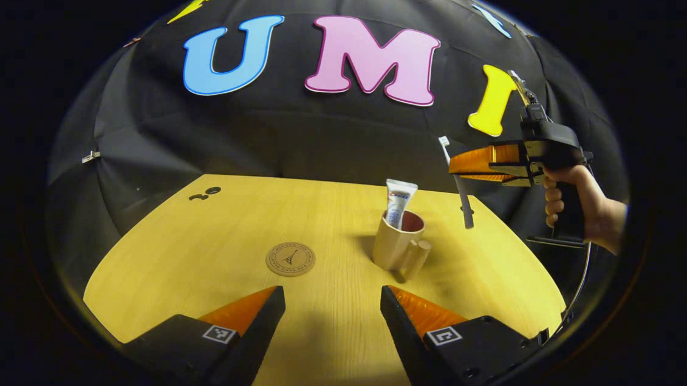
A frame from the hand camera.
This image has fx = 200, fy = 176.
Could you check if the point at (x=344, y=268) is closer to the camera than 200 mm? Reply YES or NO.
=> NO.
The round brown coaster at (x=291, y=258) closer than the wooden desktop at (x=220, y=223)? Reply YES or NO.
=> YES.
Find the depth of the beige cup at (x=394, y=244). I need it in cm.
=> 29.8
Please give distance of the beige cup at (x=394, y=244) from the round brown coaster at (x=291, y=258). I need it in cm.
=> 18.5
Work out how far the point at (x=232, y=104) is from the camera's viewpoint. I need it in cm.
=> 44.4
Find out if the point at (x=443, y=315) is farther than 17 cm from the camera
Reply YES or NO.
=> NO.
